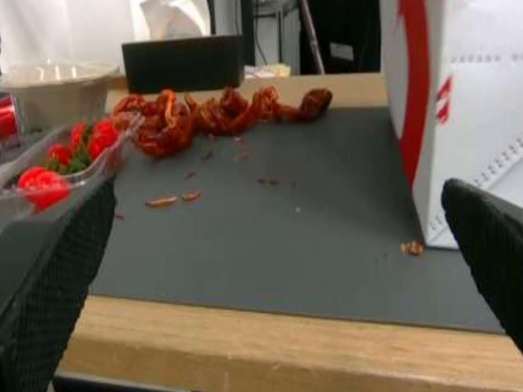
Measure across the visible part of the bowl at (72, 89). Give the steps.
Real size ≈ 13.2 cm
Edges: (15, 100), (110, 83)
Size in the image = √((110 - 15)² + (100 - 83)²) = 97 px
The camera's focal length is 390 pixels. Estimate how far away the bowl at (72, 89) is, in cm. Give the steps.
Distance = focal length · real size / size in the image = 390 · 13.2 / 97 = 53.1 cm
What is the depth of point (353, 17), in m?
2.64
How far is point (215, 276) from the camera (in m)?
0.27
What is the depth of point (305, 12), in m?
2.62
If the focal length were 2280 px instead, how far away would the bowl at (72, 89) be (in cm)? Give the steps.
Distance = focal length · real size / size in the image = 2280 · 13.2 / 97 = 310.3 cm
